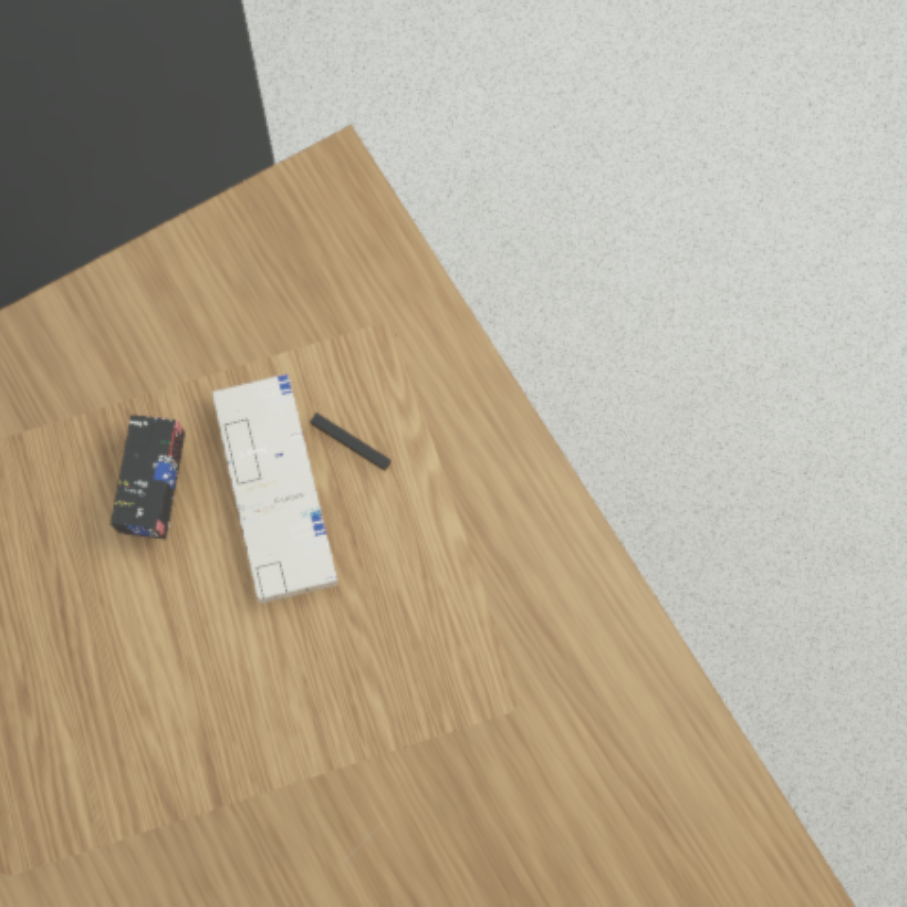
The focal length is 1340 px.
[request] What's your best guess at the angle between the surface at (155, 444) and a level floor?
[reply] 0°
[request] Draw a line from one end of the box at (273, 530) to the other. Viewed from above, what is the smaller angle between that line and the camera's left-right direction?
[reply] 75°
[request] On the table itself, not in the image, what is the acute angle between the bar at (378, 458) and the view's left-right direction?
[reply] 33°
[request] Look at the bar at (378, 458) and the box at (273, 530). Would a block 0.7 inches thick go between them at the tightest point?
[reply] nope
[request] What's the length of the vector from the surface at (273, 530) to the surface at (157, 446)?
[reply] 4.4 inches
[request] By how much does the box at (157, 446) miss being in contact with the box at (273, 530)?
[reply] 1.2 inches
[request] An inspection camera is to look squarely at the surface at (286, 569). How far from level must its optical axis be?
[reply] 90°
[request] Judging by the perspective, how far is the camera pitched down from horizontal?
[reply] 74°
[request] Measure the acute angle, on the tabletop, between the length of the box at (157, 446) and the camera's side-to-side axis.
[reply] 83°
